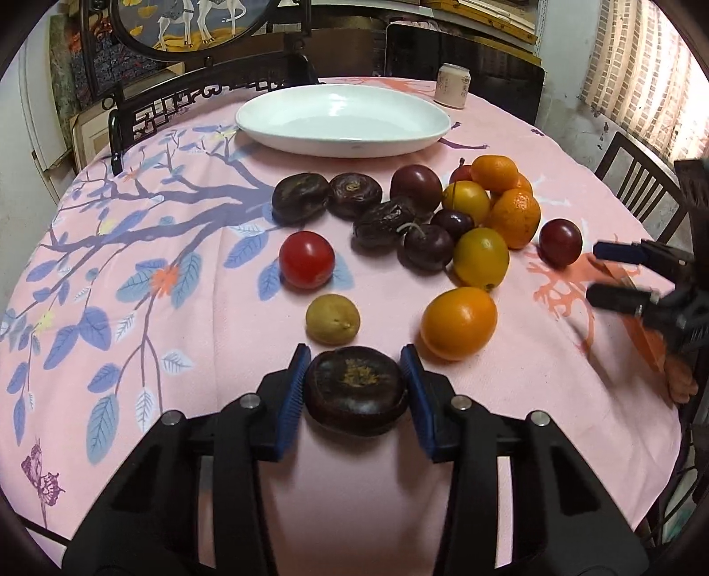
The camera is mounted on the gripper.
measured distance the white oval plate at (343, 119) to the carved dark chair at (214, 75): 0.255 m
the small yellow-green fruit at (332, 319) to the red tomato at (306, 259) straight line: 0.036 m
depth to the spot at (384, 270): 0.163 m
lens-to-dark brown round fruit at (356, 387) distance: 0.093 m
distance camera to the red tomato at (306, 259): 0.137 m
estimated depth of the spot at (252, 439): 0.064 m
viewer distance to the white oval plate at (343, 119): 0.311 m
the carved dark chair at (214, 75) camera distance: 0.311 m
